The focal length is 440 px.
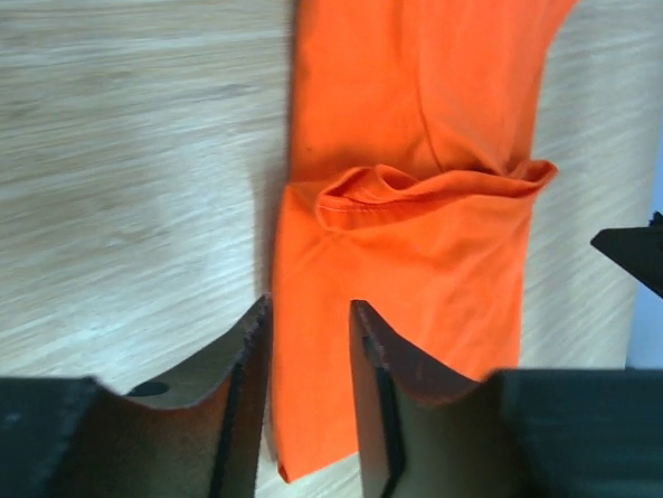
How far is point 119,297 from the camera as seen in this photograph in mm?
187

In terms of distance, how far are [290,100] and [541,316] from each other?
34.8 cm

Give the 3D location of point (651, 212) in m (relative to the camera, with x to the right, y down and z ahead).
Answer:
(0.404, -0.047, 0.557)

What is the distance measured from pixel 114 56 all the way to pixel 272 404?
18.3cm

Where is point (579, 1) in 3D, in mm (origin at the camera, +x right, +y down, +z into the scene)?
(197, -196, 348)

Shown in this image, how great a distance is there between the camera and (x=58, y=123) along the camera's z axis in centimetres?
15.9

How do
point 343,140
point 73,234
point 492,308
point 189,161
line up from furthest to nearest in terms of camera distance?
point 492,308, point 343,140, point 189,161, point 73,234

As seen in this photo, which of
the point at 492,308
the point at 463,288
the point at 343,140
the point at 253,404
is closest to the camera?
the point at 253,404

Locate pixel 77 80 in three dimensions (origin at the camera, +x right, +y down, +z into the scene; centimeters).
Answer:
(-9.4, -6.3, 15.9)

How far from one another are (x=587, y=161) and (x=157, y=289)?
40.6 cm

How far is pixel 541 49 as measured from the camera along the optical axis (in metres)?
0.32

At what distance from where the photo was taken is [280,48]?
0.20 m

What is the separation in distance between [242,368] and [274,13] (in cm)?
17.4

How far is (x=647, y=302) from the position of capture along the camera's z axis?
0.64 meters

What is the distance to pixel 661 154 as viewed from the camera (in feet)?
1.73

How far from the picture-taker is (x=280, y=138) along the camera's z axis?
216 millimetres

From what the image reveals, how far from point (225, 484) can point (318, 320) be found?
171mm

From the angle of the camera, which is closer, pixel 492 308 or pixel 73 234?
pixel 73 234

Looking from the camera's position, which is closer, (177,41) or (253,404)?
(253,404)

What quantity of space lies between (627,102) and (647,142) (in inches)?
3.34

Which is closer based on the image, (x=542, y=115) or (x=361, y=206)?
(x=361, y=206)

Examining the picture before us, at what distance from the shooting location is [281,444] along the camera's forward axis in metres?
0.24

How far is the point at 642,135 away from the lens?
1.588 feet
